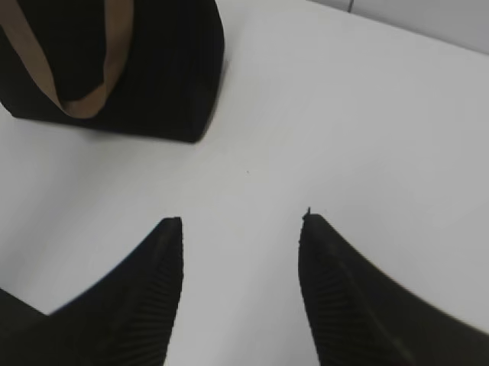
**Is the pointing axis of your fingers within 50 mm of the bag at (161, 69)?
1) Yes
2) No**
2) No

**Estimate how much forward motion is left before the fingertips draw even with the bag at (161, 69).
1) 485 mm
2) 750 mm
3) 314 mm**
3) 314 mm

